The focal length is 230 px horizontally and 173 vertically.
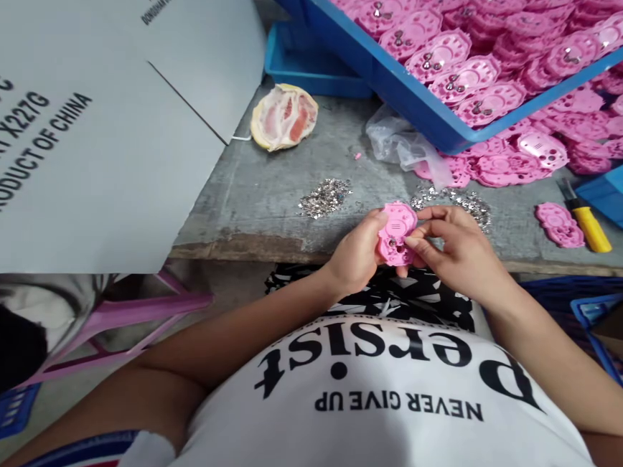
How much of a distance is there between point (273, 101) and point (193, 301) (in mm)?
965

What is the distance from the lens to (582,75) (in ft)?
0.689

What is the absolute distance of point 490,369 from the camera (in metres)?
0.160

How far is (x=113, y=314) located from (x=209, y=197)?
0.619m

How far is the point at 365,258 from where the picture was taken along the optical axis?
20.9 cm

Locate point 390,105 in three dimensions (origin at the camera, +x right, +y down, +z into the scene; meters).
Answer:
(0.129, -0.277, 0.337)

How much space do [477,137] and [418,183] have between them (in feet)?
0.382

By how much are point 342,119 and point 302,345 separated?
1.491 feet

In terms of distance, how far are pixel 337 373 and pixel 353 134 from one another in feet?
1.417

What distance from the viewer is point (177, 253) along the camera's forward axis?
37.3cm

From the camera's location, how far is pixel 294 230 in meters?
0.352

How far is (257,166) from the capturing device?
15.42 inches

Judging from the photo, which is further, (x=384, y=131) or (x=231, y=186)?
(x=231, y=186)

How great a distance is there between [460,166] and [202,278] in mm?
1109

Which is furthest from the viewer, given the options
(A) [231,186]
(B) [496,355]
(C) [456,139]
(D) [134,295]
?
(D) [134,295]

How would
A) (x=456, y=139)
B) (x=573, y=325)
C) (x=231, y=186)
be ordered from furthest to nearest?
1. (x=573, y=325)
2. (x=231, y=186)
3. (x=456, y=139)

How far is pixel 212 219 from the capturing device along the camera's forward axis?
377 millimetres

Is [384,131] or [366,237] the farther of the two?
[384,131]

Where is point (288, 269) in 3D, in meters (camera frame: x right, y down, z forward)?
(-0.038, 0.089, 0.451)

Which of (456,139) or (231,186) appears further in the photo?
(231,186)

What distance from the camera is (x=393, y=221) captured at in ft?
0.828

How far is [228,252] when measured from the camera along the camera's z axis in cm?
35.6

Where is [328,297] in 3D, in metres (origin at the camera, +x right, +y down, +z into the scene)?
(0.018, 0.083, 0.229)
